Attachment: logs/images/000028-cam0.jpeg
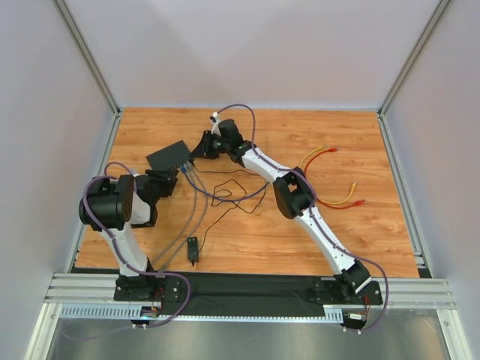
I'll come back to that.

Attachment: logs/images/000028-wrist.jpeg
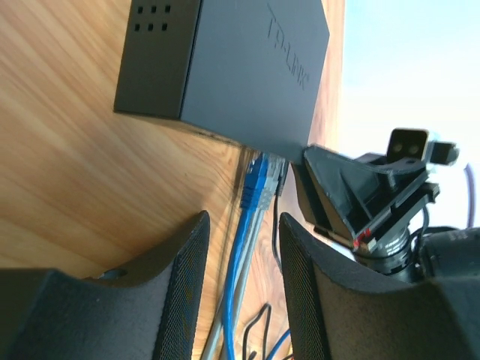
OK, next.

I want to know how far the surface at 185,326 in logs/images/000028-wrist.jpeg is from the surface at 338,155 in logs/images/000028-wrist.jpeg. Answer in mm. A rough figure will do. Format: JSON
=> {"value_mm": 172}
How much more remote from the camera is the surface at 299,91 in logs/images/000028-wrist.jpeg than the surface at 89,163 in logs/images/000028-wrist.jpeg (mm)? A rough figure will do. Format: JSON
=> {"value_mm": 90}
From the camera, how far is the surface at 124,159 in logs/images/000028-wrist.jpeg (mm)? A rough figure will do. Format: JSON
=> {"value_mm": 95}
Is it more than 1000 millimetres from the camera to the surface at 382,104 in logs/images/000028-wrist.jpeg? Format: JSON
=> {"value": false}
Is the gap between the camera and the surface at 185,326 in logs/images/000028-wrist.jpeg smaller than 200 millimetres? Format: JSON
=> {"value": true}
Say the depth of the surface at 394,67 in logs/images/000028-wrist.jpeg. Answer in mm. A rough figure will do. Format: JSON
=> {"value_mm": 433}
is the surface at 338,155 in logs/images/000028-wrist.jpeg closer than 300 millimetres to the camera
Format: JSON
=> {"value": true}
